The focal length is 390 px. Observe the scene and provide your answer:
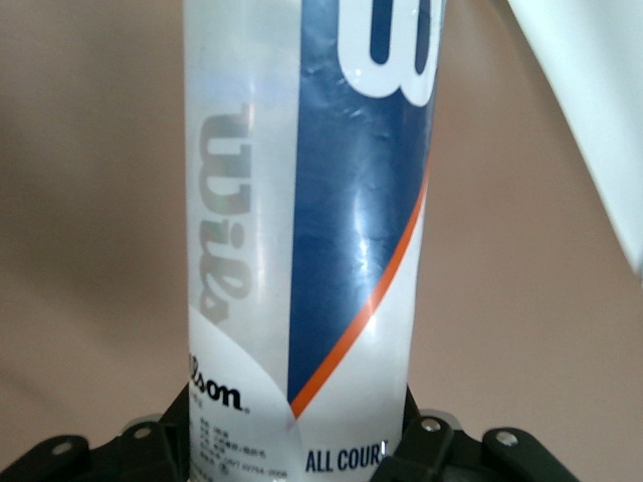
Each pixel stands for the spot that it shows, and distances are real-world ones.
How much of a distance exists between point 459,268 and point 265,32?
1.144 ft

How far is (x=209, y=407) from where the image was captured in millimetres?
97

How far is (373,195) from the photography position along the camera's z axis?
87 millimetres

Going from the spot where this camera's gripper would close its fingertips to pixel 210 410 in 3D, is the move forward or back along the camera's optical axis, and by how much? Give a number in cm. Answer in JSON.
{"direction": "back", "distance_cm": 6.7}

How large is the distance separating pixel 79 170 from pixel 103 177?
0.015m

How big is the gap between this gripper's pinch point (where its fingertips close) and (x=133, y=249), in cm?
17.3

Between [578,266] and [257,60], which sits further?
[578,266]

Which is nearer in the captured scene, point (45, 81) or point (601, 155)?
point (45, 81)

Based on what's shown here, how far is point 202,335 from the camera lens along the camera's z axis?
9.7 cm

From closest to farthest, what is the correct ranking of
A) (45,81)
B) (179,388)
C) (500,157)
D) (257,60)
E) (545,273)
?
(257,60) → (45,81) → (179,388) → (500,157) → (545,273)

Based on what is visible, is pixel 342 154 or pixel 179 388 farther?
pixel 179 388

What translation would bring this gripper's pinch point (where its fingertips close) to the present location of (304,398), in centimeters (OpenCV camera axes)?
(0.6, -2.4, -7.4)

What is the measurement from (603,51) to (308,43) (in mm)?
479

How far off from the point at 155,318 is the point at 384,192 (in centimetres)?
24.8

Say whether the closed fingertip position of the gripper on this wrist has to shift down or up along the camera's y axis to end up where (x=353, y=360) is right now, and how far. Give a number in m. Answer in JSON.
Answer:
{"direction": "up", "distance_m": 0.032}

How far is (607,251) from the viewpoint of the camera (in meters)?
0.473

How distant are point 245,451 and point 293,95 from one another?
3.26 inches

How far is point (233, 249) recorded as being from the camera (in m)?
0.088

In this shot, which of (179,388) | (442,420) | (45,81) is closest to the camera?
(442,420)

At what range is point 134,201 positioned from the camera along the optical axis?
26.9 centimetres

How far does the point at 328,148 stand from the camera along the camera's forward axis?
0.273 ft

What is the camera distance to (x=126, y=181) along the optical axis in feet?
0.871

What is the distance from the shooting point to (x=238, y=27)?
0.267 feet

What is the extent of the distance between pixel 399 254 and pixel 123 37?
262mm

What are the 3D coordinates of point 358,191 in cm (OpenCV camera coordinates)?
(0.8, -1.1, 8.6)

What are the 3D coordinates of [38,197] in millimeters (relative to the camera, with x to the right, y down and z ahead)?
(-183, -29, 247)

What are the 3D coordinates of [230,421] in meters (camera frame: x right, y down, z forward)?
(-0.023, 0.043, 0.094)
